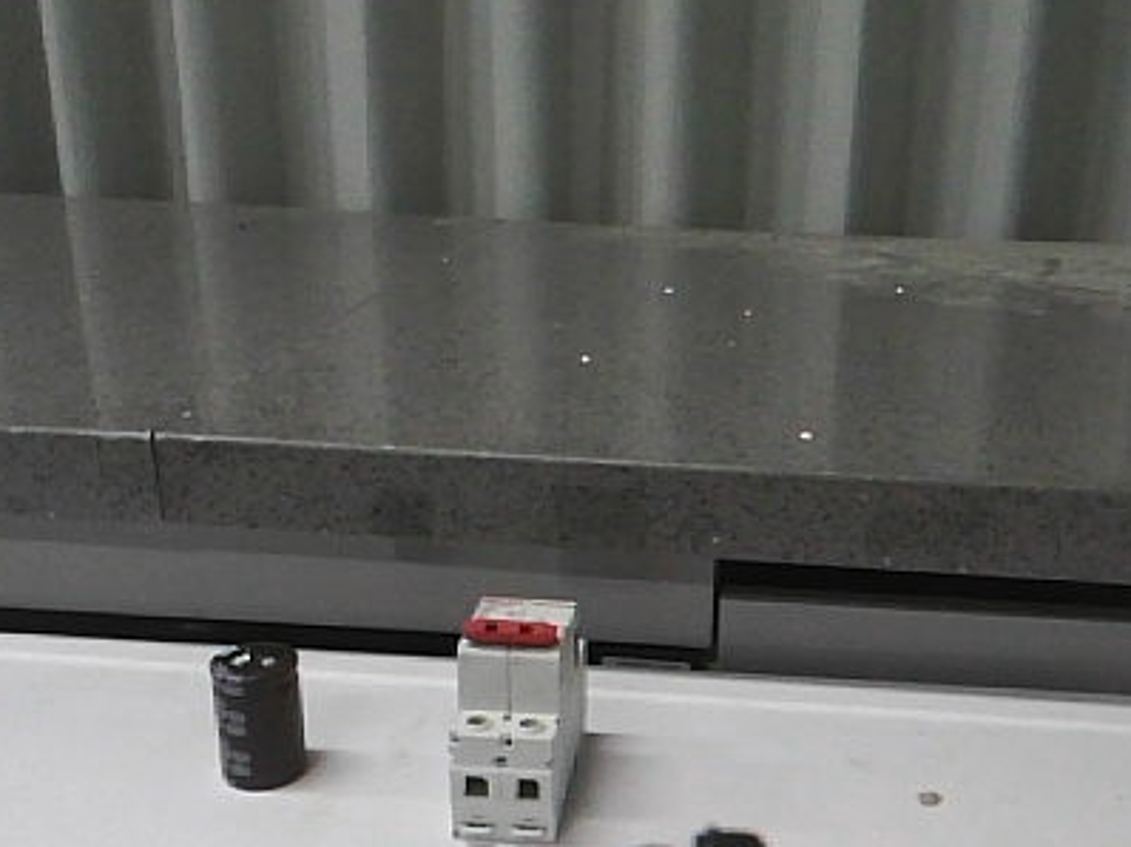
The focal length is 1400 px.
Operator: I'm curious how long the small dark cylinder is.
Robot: In the real world, the longest dimension of the small dark cylinder is about 5.1 cm.
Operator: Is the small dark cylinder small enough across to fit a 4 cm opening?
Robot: Yes.
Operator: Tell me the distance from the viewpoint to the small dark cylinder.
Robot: From where the picture was taken, the small dark cylinder is about 48.6 cm away.
